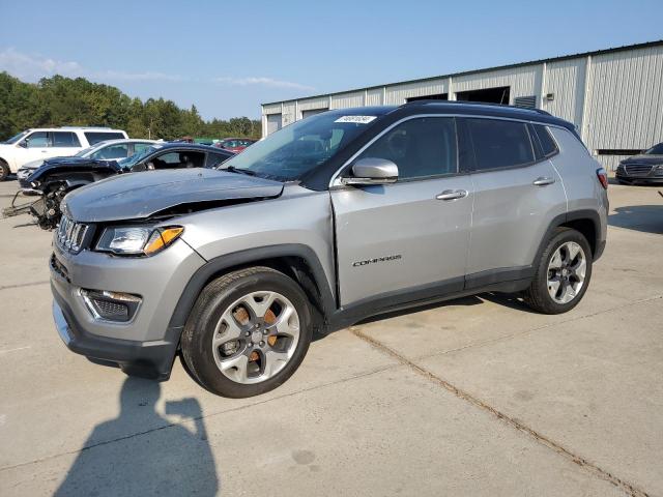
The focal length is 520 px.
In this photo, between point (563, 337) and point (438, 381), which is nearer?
point (438, 381)

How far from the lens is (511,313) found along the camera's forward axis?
15.8 ft

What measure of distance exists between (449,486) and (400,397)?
84 centimetres

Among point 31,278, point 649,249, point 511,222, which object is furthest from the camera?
point 649,249

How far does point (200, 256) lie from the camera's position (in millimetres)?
2863

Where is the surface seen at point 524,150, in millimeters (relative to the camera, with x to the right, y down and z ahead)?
(1621, -821, 4395)

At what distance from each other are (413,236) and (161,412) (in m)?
1.97

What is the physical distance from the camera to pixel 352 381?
135 inches

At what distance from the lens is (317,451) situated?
2.68 meters

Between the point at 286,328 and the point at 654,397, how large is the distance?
2323 millimetres

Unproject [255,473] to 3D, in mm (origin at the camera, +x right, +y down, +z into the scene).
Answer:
(-365, 1080, 2510)

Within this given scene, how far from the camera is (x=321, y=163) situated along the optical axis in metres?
3.49

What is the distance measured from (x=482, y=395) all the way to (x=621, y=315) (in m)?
2.26

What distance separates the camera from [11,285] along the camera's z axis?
18.9ft

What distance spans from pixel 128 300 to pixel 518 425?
2256 mm

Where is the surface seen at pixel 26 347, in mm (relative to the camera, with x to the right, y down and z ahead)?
(-2344, 760, 4023)

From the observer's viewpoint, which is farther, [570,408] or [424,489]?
[570,408]

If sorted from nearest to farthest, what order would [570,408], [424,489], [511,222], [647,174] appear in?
[424,489] < [570,408] < [511,222] < [647,174]

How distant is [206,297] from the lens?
296cm

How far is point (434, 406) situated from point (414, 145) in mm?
1822

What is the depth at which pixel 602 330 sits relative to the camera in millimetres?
4363

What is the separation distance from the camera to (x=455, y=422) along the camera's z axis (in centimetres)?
295

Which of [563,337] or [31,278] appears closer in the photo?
[563,337]
